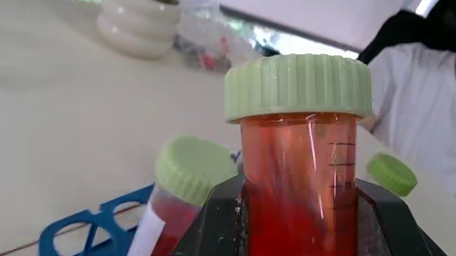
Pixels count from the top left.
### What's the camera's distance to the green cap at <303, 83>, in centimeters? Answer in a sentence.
Looking through the camera, the green cap at <303, 83> is about 7.9 centimeters away.

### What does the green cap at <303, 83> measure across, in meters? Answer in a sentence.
Width-wise, the green cap at <303, 83> comes in at 0.012 meters.

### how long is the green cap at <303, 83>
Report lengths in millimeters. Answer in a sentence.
Along its longest axis, the green cap at <303, 83> measures 34 millimeters.

